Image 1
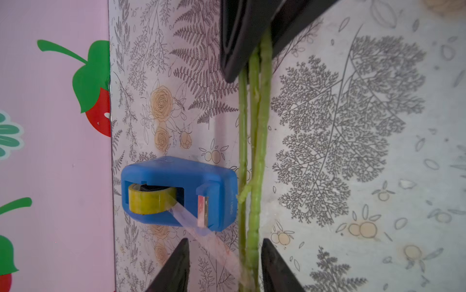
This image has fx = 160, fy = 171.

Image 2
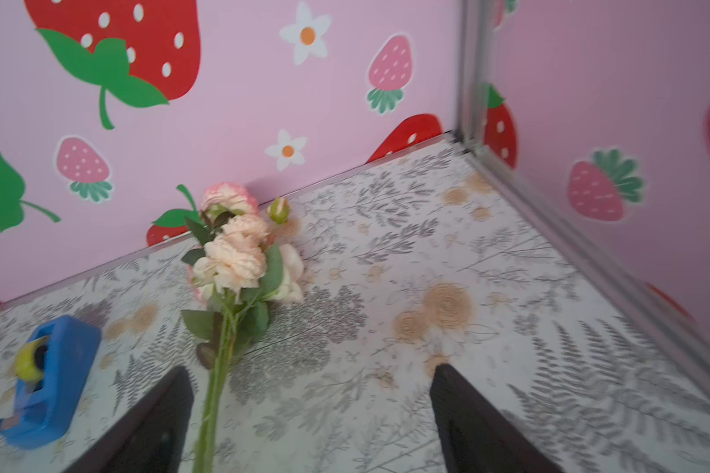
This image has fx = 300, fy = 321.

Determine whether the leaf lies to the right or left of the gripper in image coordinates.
left
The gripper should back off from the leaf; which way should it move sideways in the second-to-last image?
left
